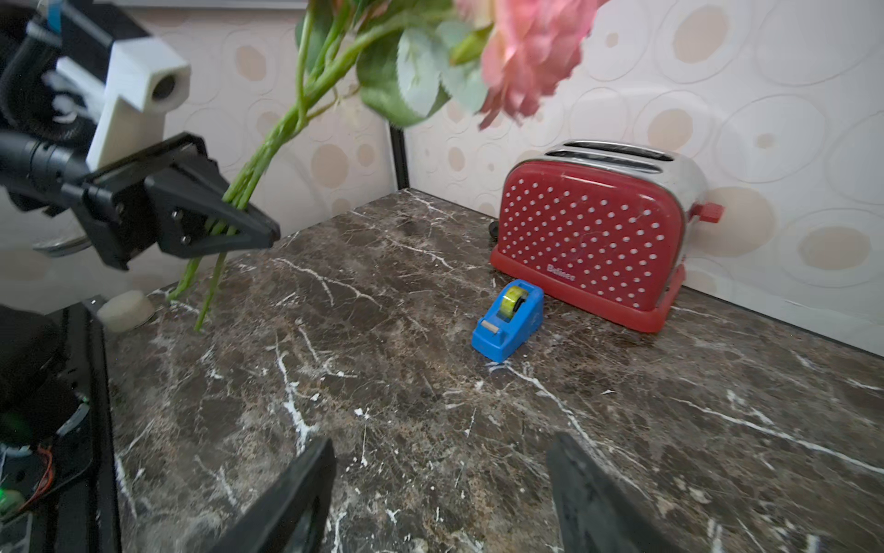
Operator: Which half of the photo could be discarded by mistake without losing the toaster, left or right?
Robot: Left.
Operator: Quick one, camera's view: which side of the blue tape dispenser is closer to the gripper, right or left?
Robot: Left.
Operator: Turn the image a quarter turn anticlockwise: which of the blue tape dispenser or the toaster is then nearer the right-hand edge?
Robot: The blue tape dispenser.
